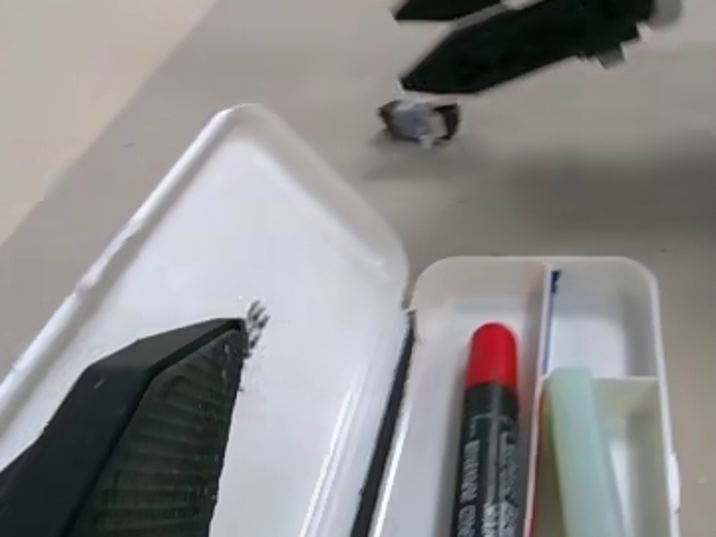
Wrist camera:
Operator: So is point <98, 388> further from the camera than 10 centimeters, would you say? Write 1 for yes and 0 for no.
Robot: 0
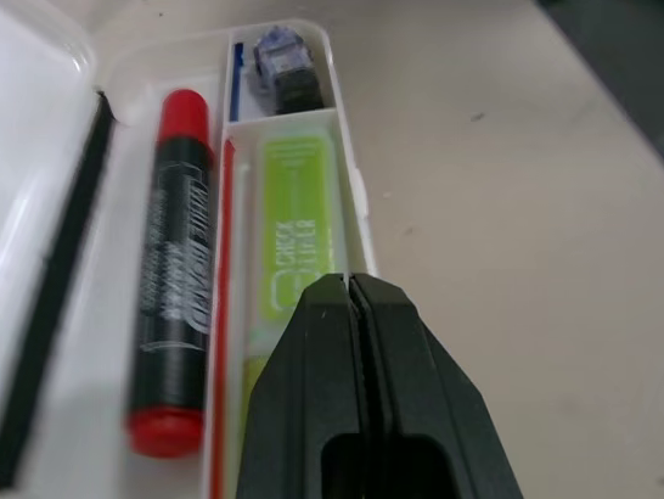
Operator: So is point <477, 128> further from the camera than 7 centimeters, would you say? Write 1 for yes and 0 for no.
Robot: 1
